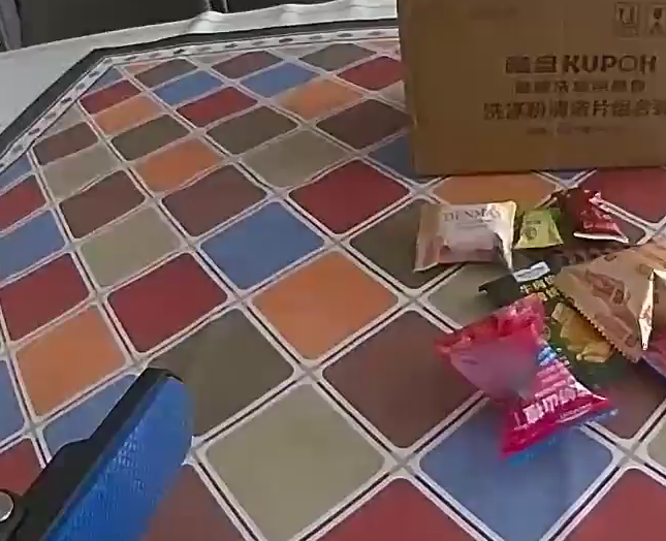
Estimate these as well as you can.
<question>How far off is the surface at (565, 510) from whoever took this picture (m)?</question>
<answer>The depth is 0.249 metres.</answer>
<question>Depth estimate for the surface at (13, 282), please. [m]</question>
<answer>The camera is 0.443 metres from the surface at (13, 282).</answer>
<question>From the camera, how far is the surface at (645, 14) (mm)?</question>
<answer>About 342 millimetres from the camera.</answer>
